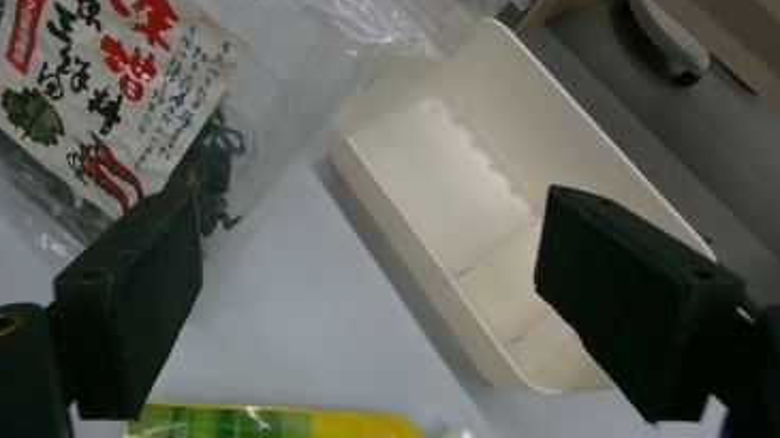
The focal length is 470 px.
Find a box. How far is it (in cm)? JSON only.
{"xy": [473, 135], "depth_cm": 39.2}
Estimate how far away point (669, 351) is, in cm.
6.7
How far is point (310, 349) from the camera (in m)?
0.287
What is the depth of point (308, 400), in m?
0.273
